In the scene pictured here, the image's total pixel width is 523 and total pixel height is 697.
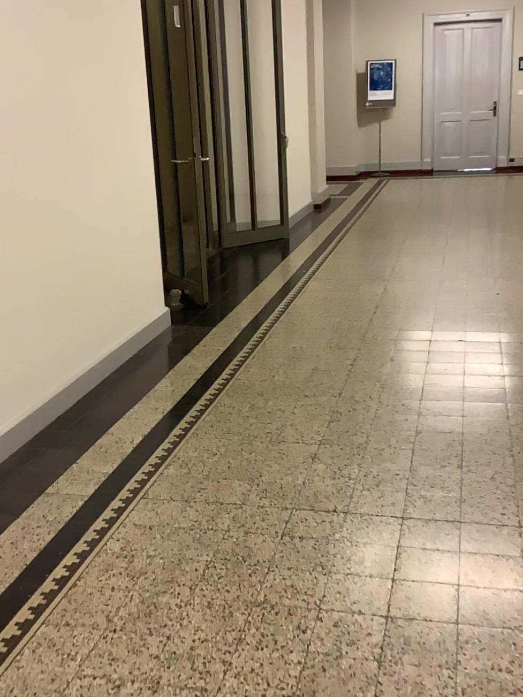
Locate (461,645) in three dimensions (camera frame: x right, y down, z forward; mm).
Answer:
(551, 819, 2392)

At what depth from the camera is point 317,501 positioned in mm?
3254

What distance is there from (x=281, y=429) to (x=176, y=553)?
3.80 feet

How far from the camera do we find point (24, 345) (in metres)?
3.94

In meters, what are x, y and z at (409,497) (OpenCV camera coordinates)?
(0.56, 0.56, 3.25)

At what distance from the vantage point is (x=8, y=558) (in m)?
2.96

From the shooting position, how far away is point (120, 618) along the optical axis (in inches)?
102

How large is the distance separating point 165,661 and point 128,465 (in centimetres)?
136

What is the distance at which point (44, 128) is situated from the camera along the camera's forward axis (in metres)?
4.03

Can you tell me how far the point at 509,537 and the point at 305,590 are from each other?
755 mm

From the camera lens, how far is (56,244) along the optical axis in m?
4.20

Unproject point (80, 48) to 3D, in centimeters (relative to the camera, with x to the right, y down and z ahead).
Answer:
(-94, -156, 438)

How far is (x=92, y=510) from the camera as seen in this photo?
10.7 feet

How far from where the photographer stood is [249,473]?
353cm

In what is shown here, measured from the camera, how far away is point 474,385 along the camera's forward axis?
4361 millimetres
